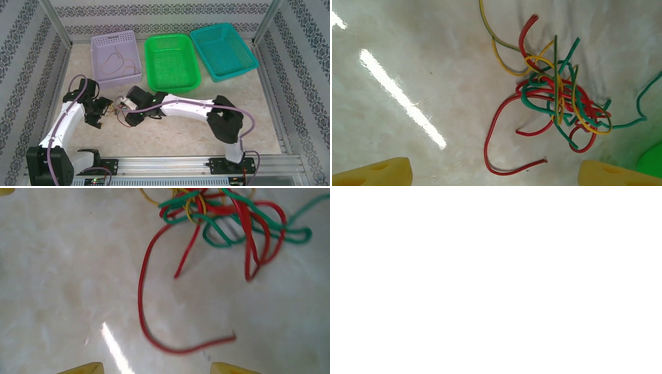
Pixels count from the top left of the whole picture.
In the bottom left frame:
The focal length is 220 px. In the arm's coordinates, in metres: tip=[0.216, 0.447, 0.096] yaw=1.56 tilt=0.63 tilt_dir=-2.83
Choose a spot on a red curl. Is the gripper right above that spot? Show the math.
Red curl: pixel (156, 344)
Where the gripper would land: (179, 349)
Offset right in the image ~ -0.018 m
Offset up in the image ~ 0.004 m
Image right, in the arm's axes = (cos(yaw), sin(yaw)) = (cos(1.56), sin(1.56)) = (0.011, 1.000)
Image up, in the arm's axes = (-sin(yaw), cos(yaw)) = (-1.000, 0.011)
Move = offset right * image right + offset up * image up = -0.018 * (0.011, 1.000) + 0.004 * (-1.000, 0.011) = (-0.004, -0.018) m
Goal = tip + move = (0.216, 0.447) + (-0.004, -0.018) = (0.212, 0.429) m
Length of the move = sqrt((-0.004)**2 + (-0.018)**2) = 0.018 m
Lined up (within 0.02 m)? 0.018 < 0.02, so yes
